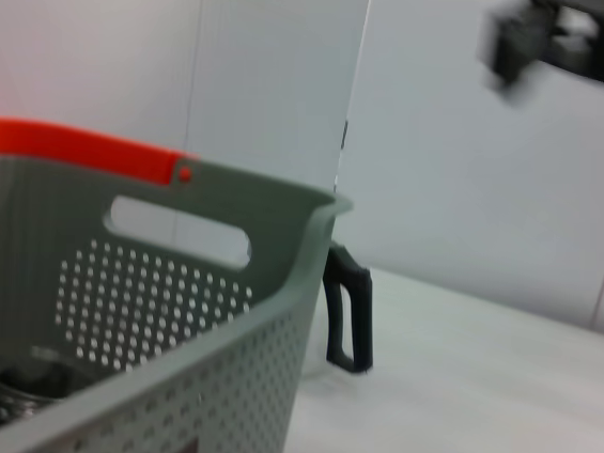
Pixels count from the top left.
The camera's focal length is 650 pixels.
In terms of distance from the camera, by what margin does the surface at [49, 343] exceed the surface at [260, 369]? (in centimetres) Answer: 16.5 cm.
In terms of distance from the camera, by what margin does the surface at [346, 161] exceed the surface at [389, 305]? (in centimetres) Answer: 17.6 cm.
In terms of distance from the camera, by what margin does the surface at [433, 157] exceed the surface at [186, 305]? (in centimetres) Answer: 50.1 cm.
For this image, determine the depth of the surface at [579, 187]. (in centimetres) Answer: 85.4 cm.
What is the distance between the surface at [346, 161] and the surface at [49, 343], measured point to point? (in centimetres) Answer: 60.4 cm.
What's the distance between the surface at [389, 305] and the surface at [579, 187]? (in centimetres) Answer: 29.7 cm.
